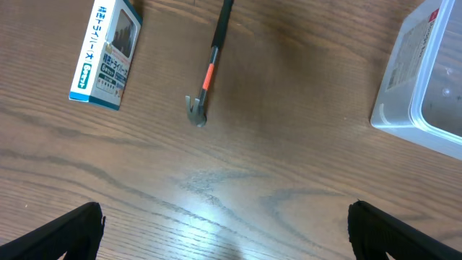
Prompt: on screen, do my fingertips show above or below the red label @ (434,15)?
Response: below

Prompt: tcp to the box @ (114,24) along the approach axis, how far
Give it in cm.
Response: 21.3

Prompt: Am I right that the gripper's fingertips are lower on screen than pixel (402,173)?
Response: yes

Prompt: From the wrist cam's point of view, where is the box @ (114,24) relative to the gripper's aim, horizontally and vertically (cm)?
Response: left 13.1, up 6.5

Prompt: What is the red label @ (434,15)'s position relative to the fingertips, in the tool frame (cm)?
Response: right 20.2, up 7.3, forward 18.9

